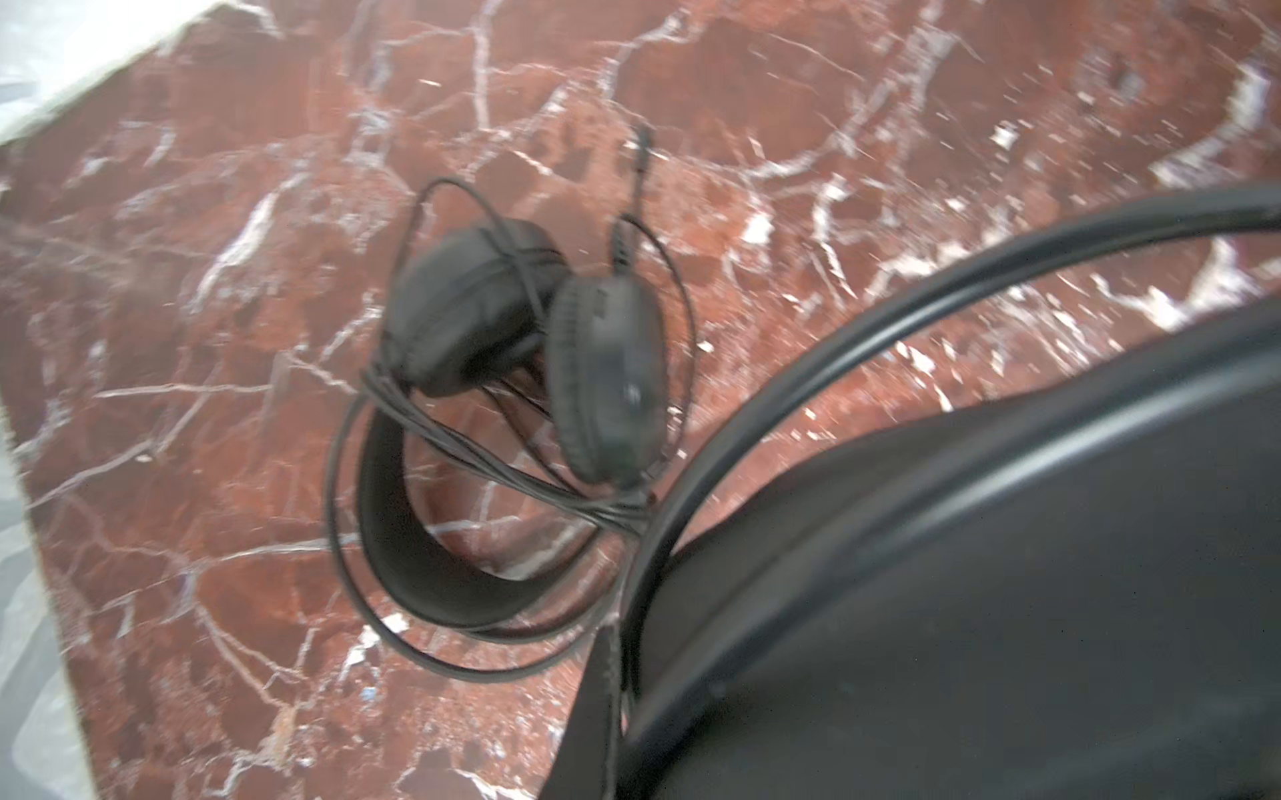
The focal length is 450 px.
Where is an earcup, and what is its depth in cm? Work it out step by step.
Location: (607, 345)
Endpoints: (547, 386), (667, 378)
Size in pixels = sqrt((667 - 547)^2 + (386 - 378)^2) = 120 px
Physical size: about 5.2 cm
Depth = focal length * physical size / size in pixels = 450 * 5.2 / 120 = 19.5 cm
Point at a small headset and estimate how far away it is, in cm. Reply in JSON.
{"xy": [491, 304], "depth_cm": 20.3}
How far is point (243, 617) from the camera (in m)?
0.299
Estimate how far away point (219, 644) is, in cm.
29.9
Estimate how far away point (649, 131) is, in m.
0.305
